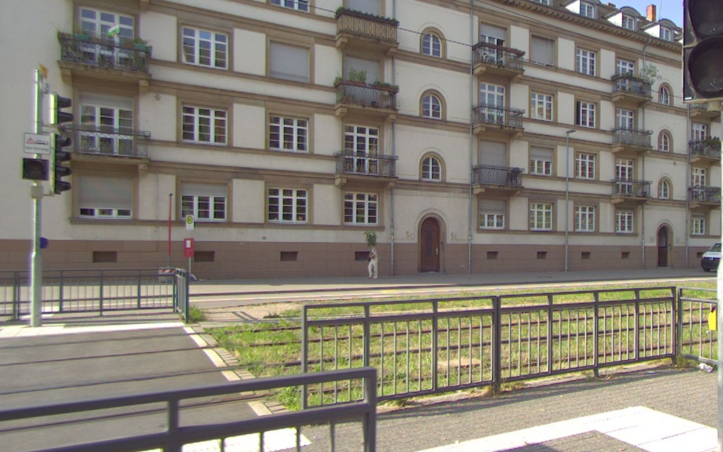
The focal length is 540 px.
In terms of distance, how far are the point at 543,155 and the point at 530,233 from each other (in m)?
4.76

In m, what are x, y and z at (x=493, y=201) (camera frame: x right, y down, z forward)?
(7.52, -1.36, 29.99)

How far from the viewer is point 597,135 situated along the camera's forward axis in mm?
33100

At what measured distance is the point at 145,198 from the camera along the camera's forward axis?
2306cm

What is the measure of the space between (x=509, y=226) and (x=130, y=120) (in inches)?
763

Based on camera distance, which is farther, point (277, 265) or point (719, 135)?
point (277, 265)

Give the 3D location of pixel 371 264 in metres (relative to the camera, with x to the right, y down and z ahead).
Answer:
(0.52, 1.71, 25.25)

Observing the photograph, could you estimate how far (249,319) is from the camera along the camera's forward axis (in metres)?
10.4

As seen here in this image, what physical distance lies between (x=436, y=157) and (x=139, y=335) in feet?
71.4

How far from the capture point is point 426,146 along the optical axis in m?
28.1

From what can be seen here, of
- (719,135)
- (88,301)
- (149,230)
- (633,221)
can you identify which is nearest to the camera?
(719,135)

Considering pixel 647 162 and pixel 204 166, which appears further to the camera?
pixel 647 162

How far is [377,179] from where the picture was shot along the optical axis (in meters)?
27.0

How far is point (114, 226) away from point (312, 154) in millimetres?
8697

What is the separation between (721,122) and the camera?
11.2 ft

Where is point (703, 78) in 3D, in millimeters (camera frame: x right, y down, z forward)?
(2297, -958, 3409)

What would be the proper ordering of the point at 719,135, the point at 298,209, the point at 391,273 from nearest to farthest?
the point at 719,135 < the point at 391,273 < the point at 298,209

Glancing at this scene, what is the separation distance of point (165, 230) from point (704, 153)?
36.0m

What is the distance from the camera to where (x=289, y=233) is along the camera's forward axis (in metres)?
25.3

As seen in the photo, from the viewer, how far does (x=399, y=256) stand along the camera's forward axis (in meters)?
27.4

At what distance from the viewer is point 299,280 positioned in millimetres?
20986

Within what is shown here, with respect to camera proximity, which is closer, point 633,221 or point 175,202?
point 175,202

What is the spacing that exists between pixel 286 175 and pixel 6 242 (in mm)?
10624
